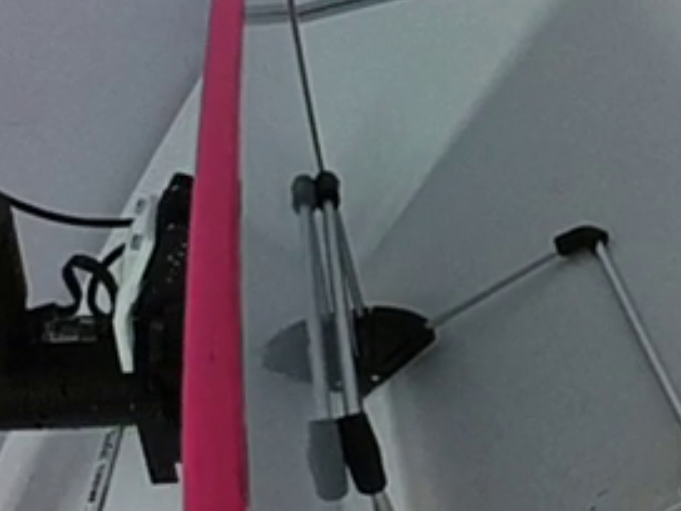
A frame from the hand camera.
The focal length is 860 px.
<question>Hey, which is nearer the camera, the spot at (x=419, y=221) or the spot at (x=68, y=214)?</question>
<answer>the spot at (x=419, y=221)</answer>
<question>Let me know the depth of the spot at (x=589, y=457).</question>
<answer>0.345 m</answer>
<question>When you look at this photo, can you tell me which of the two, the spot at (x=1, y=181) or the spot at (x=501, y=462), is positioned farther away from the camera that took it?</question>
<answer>the spot at (x=1, y=181)</answer>
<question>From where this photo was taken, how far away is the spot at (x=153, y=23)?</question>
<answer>0.881 m</answer>
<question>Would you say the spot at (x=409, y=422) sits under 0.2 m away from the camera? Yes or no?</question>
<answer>no</answer>
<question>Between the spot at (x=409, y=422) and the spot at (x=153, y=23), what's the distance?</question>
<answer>0.604 m</answer>
